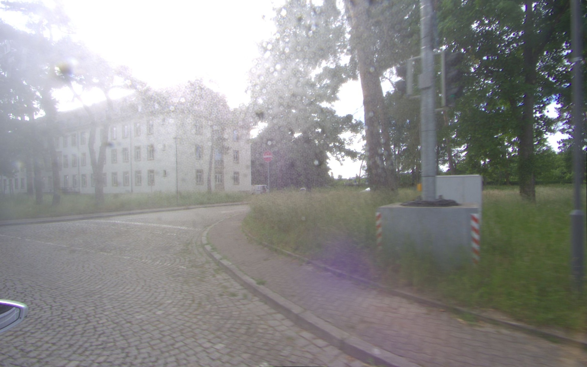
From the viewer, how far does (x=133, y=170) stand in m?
45.3

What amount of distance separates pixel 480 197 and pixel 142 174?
46.2 m

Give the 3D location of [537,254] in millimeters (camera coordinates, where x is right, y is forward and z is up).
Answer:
(3734, 4607, -970)

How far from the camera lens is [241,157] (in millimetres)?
52739

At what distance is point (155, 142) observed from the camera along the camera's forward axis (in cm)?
4279

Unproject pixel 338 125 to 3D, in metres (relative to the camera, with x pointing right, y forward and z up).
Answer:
(2.70, 18.10, 3.66)

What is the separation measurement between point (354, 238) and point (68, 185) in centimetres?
6549

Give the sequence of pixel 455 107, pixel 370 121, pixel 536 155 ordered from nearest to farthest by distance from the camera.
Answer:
1. pixel 455 107
2. pixel 370 121
3. pixel 536 155

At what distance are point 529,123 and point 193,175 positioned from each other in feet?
128

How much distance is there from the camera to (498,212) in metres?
7.31

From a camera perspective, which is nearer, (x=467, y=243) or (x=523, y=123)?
(x=467, y=243)

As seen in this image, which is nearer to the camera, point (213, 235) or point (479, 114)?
point (213, 235)

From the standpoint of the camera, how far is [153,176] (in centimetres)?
4344

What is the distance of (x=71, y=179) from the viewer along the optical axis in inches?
2130

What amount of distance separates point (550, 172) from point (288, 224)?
98.4m

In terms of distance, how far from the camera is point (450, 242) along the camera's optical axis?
4102 millimetres

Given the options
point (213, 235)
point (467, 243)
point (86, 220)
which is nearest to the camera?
point (467, 243)

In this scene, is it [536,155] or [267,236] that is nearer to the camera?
[267,236]

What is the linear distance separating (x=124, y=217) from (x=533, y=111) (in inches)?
839

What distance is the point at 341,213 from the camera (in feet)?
20.6

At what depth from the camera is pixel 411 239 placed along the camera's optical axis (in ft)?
14.5

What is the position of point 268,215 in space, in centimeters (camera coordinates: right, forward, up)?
(-74, 886, -74)

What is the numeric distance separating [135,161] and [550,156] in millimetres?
98185
